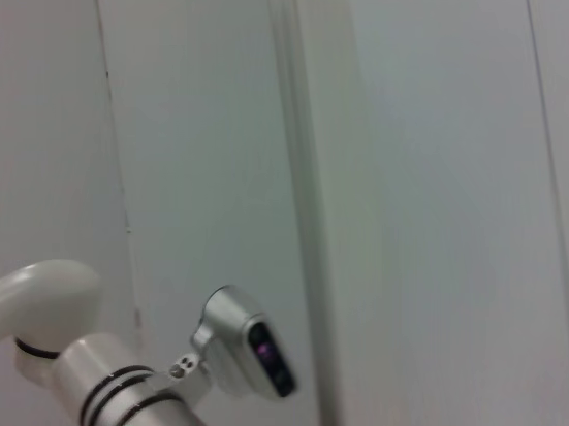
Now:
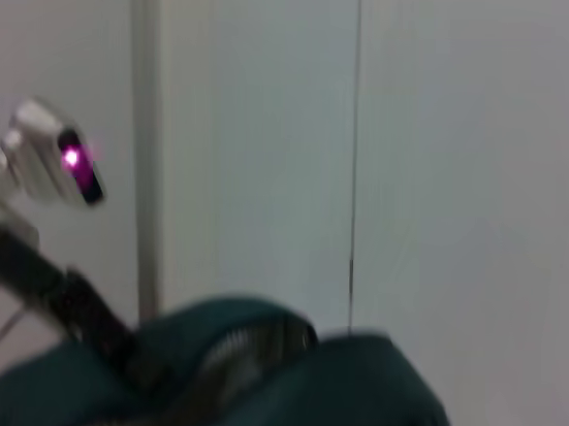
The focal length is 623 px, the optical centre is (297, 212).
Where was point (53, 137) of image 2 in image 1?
[243, 332]
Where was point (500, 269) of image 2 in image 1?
out of view
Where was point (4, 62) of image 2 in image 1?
[182, 224]
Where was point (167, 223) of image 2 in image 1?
[349, 365]
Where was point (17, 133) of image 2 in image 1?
[207, 330]
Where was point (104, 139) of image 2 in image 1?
[277, 283]
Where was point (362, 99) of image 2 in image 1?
[567, 227]
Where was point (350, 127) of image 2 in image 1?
[556, 260]
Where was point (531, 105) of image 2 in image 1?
out of view
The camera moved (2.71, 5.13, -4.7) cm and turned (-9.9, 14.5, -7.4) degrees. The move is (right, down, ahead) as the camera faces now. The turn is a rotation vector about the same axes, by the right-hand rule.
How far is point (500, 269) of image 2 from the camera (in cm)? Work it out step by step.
Match in image 1: out of view, so can't triangulate
Estimated depth ≈ 50.4 cm
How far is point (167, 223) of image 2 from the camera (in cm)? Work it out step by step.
Match in image 1: (349, 365)
Lens distortion: small
Corrected for the turn = (349, 365) rotated by (9.9, -14.5, 7.4) degrees = (178, 251)
Parallax in y = 251 - 223 = 28 px
Pixels from centre = 251 - 212 = 39 px
Depth = (focal length × move down - pixels from centre × move ahead) / parallax = (623 × 5.13 - 39 × (-4.7)) / 28 = (3195.99 - (-183.3)) / 28 = 3379.29 / 28 = 120.7 cm
